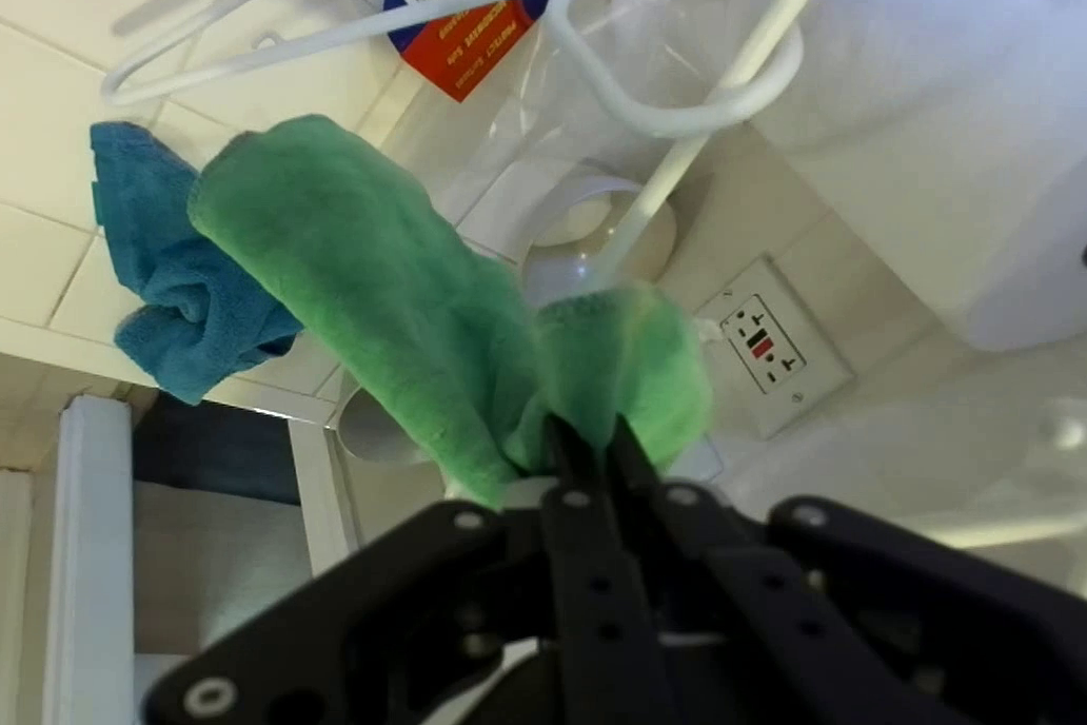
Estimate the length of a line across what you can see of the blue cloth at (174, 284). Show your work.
Actual size ≈ 16.3 cm
Edge pixels: (94, 166), (234, 373)
Size in the image = √((234 - 94)² + (373 - 166)²) = 250 px
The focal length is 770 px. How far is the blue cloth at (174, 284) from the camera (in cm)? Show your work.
Distance = focal length × actual size / size in the image = 770 × 16.3 / 250 = 50.2 cm
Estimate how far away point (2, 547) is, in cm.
216.6
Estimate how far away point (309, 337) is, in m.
0.66
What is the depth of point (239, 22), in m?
0.45
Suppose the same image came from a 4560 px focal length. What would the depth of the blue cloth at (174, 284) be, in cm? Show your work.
Distance = focal length × actual size / size in the image = 4560 × 16.3 / 250 = 297.3 cm
